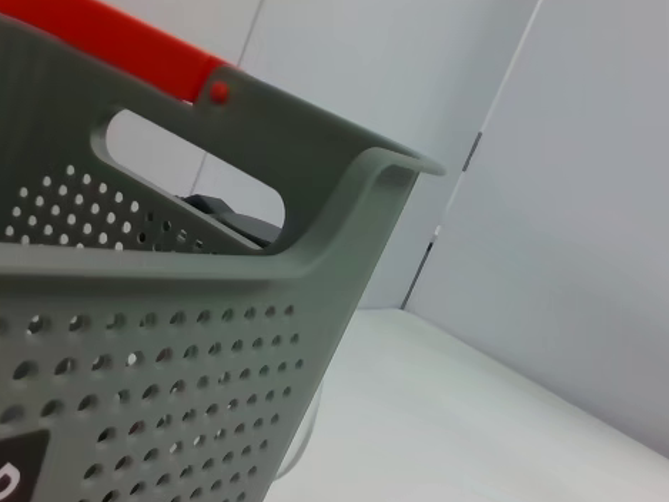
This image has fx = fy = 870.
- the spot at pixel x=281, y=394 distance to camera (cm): 28
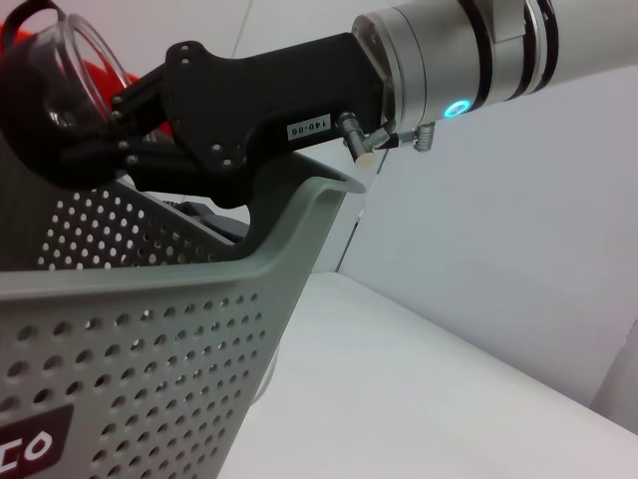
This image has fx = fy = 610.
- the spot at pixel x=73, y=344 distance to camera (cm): 17
